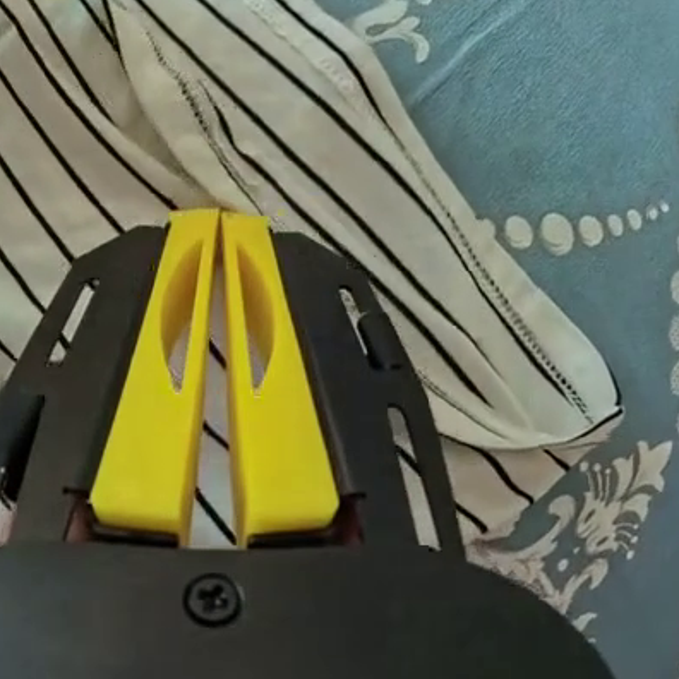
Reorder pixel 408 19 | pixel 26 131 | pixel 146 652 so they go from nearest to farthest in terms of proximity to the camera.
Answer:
pixel 146 652
pixel 26 131
pixel 408 19

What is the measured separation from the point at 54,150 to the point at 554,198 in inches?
10.68

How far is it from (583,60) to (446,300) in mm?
185

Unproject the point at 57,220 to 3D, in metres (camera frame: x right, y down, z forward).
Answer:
(-0.136, -0.054, 0.199)

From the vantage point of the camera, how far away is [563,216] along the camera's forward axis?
0.256 metres

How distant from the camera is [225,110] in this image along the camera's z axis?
20.6cm

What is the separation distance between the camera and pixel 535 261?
253mm

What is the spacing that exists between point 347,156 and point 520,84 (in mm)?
125

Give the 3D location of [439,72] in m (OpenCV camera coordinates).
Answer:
(0.063, -0.143, 0.242)

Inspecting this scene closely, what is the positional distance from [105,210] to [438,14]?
220mm

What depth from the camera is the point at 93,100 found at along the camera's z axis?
0.194 m

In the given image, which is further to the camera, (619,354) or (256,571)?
(619,354)

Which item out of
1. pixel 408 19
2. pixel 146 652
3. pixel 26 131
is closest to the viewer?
pixel 146 652

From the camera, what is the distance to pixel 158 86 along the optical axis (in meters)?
0.197

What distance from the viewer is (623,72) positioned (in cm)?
26.1

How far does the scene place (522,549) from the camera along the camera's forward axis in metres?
0.255

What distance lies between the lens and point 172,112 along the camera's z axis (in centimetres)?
19.9

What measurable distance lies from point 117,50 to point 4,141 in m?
0.078

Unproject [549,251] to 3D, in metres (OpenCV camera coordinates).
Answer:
(0.117, -0.043, 0.254)

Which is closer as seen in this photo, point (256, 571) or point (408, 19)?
point (256, 571)

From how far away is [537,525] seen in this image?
0.256 metres

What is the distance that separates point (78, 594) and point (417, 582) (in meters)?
0.040

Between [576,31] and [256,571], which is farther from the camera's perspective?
[576,31]
